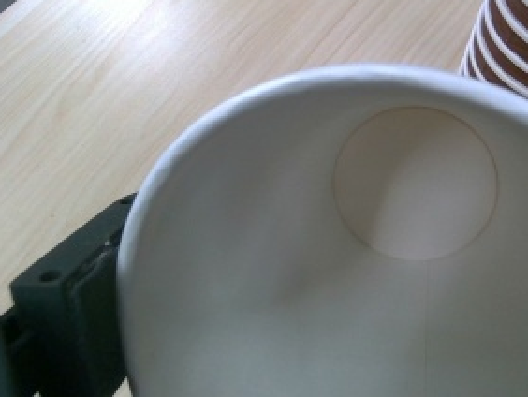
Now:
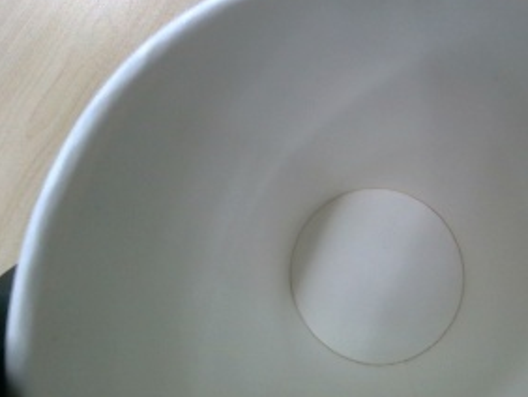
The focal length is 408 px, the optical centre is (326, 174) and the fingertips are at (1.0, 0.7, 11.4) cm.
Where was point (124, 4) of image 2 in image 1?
[190, 81]
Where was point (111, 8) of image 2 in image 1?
[181, 83]
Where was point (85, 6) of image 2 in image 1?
[162, 83]
